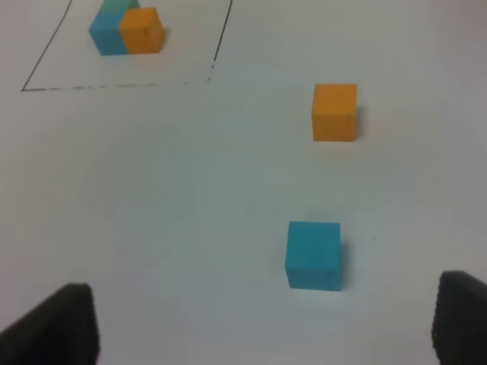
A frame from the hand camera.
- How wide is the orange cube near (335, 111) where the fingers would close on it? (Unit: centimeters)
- 4.0 cm
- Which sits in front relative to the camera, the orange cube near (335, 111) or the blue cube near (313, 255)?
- the blue cube
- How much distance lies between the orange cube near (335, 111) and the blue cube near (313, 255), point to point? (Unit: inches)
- 5.9 in
